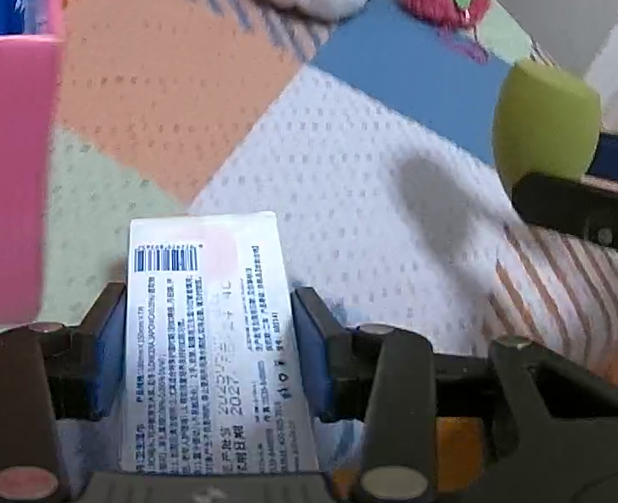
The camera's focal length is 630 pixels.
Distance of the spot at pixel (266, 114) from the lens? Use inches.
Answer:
11.1
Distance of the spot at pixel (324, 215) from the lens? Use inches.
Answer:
10.1
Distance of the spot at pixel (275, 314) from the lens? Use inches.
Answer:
5.9
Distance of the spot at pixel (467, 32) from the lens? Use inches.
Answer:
15.7
